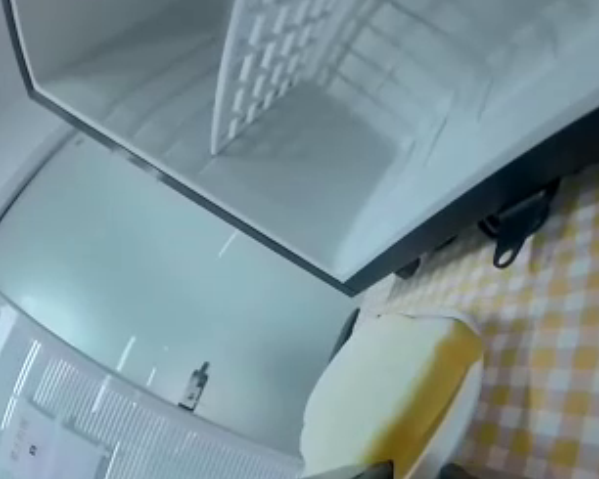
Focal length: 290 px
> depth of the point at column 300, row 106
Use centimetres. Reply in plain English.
The camera is separated from the point at column 300, row 106 by 36.5 centimetres.
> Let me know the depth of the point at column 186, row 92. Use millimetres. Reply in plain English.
Along the camera's viewing axis, the point at column 186, row 92 is 336 millimetres out.
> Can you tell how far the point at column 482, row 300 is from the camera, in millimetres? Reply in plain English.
The distance between the lens and the point at column 482, row 300 is 155 millimetres.
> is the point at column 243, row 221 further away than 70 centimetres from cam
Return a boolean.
false
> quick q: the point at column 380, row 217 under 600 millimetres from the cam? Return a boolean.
true
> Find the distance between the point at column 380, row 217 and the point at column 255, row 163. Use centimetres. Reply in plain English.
From the point at column 380, row 217 to the point at column 255, row 163 it is 13.6 centimetres.
